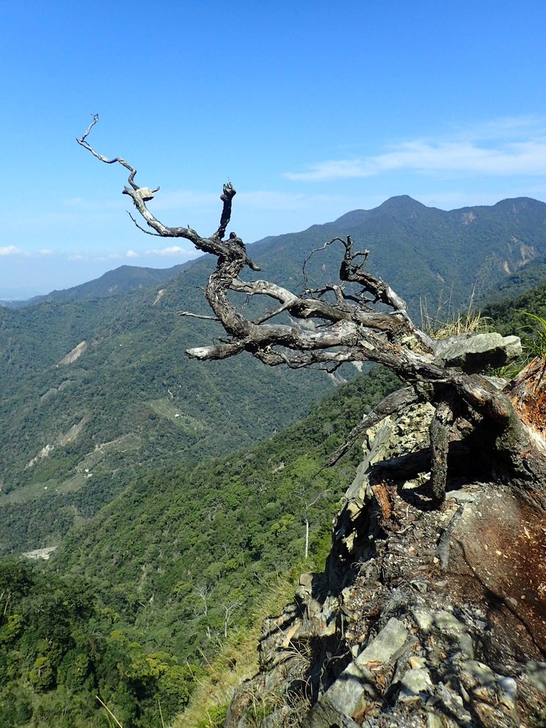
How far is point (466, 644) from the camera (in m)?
3.186
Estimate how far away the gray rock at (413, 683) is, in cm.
299.4
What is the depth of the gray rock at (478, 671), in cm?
295.7
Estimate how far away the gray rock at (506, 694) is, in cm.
279.9
